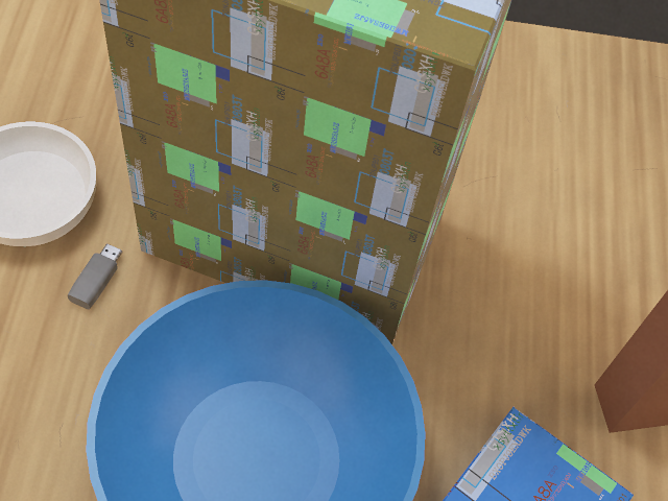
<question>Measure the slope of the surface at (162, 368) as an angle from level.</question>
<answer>52°</answer>
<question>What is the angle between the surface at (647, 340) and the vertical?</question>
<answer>0°</answer>
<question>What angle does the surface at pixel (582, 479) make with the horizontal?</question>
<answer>0°</answer>
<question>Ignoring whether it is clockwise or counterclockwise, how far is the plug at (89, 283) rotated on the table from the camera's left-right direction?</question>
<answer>66°</answer>
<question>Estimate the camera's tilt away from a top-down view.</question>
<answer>31°</answer>
